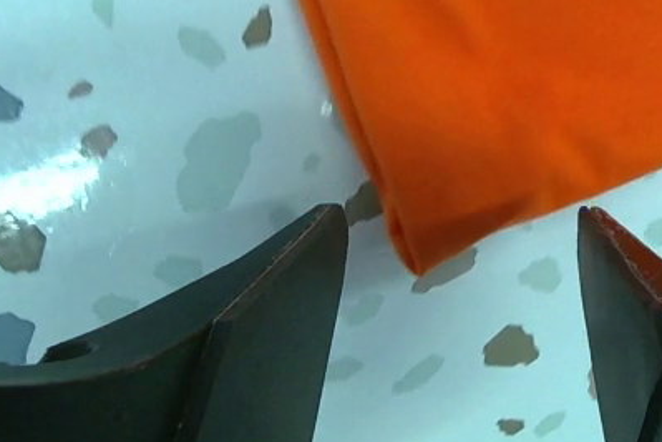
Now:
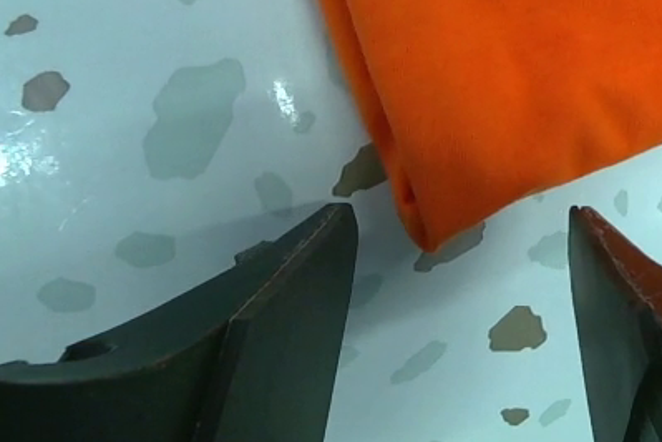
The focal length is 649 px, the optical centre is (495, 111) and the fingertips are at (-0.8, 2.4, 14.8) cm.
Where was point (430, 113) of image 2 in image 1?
[416, 154]
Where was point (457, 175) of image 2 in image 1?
[441, 208]
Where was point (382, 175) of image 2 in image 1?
[379, 207]
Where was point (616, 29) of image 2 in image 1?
[583, 80]
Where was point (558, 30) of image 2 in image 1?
[531, 80]
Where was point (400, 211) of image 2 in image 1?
[393, 239]
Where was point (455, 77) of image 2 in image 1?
[438, 123]
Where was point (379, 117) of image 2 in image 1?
[371, 158]
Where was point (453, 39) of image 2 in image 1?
[434, 93]
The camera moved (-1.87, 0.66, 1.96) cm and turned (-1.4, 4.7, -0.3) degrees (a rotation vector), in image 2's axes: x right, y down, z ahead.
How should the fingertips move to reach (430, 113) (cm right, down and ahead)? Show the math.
In image 1: (416, 154)
Lens distortion: small
With the camera's turn undone = (416, 154) rotated by (1.4, -4.7, 0.3) degrees = (361, 138)
Disparity in x = 361 - 430 = -69 px
Pixels from centre = 361 - 495 = -134 px
Depth = (focal length * move right - pixels from centre * move ahead) / disparity = (649 * (-1.87) - (-134) * 1.96) / (-69) = (-1213.63 - (-262.64)) / (-69) = -950.99 / (-69) = 13.8 cm
Right of the camera = (x - centre x) * depth / focal length = (430 - 495) * 13.8 / 649 = -1.4 cm
Down from the camera = (y - centre y) * depth / focal length = (113 - 111) * 13.8 / 649 = 0.0 cm
Offset = (right, down, depth) - fingertips = (-1.4, 0.0, 13.8) - (-0.8, 2.4, 14.8) = (-0.6, -2.4, -1.0) cm
Between the fingers? no
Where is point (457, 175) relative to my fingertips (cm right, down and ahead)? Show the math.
In image 1: (441, 208)
Lens distortion: small
With the camera's turn undone = (441, 208) rotated by (1.4, -4.7, 0.3) degrees = (387, 192)
Disparity in x = 387 - 457 = -70 px
Pixels from centre = 387 - 495 = -108 px
Depth = (focal length * move right - pixels from centre * move ahead) / disparity = (649 * (-1.87) - (-108) * 1.96) / (-70) = (-1213.63 - (-211.68)) / (-70) = -1001.95 / (-70) = 14.3 cm
Right of the camera = (x - centre x) * depth / focal length = (457 - 495) * 14.3 / 649 = -0.8 cm
Down from the camera = (y - centre y) * depth / focal length = (175 - 111) * 14.3 / 649 = 1.4 cm
Offset = (right, down, depth) - fingertips = (-0.8, 1.4, 14.3) - (-0.8, 2.4, 14.8) = (0.0, -1.0, -0.5) cm
Between the fingers? maybe
